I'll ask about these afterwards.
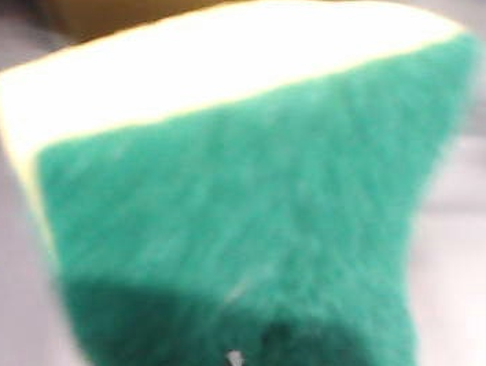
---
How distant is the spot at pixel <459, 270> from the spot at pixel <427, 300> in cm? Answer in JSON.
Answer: {"value_cm": 8.1}
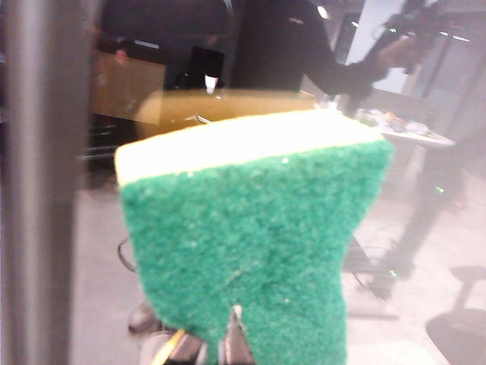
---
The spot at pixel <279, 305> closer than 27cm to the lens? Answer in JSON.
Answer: {"value": true}
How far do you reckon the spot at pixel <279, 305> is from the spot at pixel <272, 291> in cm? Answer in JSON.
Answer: {"value_cm": 0.6}
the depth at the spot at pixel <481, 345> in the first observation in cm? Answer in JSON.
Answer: {"value_cm": 75.4}
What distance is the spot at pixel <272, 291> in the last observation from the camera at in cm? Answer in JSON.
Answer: {"value_cm": 10.8}
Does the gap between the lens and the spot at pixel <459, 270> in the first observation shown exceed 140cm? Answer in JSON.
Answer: {"value": false}
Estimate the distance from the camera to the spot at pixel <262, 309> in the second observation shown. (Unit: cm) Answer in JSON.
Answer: {"value_cm": 10.8}
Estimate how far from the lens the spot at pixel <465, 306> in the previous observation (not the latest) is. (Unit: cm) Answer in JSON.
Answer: {"value_cm": 79.9}
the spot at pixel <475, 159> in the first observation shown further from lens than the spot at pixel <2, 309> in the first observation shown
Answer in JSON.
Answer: {"value": true}
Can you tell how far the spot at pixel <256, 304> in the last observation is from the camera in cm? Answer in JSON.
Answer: {"value_cm": 10.7}
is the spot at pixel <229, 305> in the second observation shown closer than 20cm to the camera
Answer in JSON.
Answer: {"value": true}
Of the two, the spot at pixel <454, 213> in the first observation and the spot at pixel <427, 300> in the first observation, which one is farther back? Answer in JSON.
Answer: {"value": "spot at pixel <454, 213> in the first observation"}
